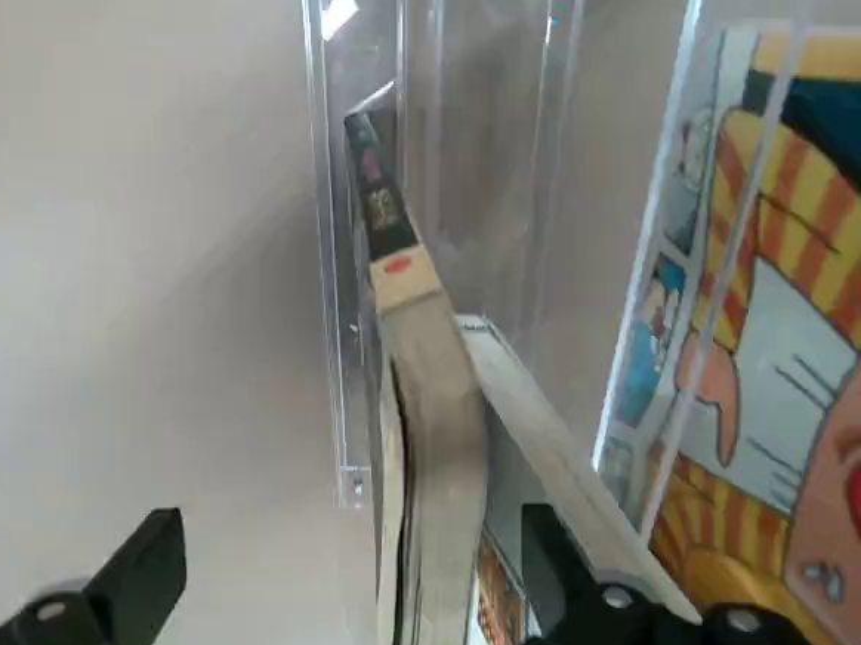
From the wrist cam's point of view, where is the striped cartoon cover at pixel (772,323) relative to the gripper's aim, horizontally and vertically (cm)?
8.0 cm to the right, 5.7 cm up
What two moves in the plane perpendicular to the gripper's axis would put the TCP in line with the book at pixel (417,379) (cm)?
1.4 cm to the right, 4.7 cm up
